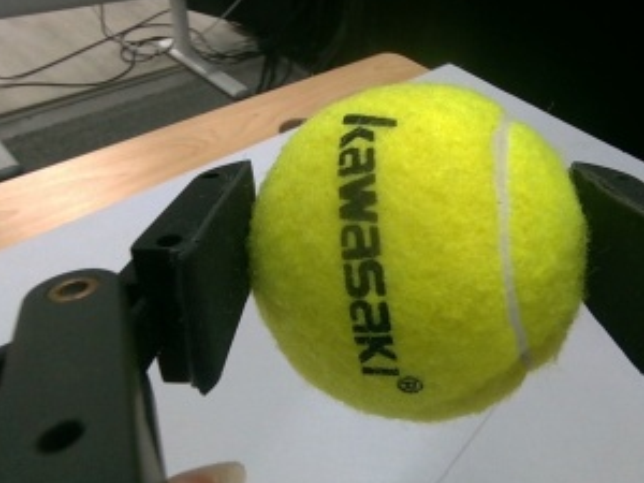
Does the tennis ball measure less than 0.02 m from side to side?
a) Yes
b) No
b) No
